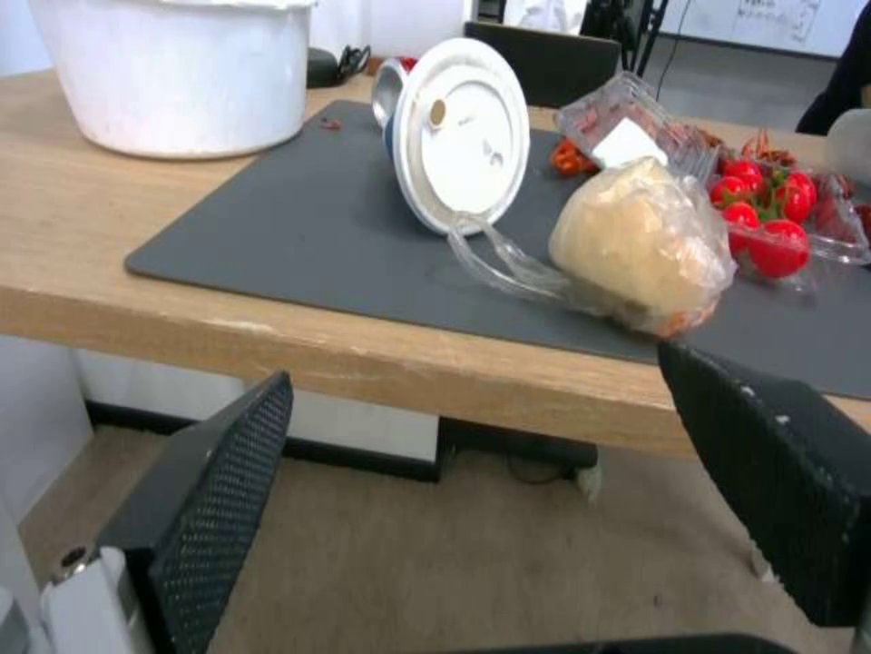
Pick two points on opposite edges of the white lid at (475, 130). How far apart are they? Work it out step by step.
Actual span ≈ 8.8 cm
Edge pixels: (393, 147), (527, 120)
Span in pixels = √((527 − 393)² + (147 − 120)²) = 137 px
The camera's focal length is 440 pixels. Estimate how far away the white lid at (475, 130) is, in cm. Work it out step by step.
Depth = focal length × actual span ÷ span in pixels = 440 × 8.8 ÷ 137 = 28.3 cm
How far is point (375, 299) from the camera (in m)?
0.231
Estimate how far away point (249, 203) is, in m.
0.302
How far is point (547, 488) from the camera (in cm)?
114.9
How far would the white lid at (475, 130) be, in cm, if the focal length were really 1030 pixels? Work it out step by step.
Depth = focal length × actual span ÷ span in pixels = 1030 × 8.8 ÷ 137 = 66.2 cm
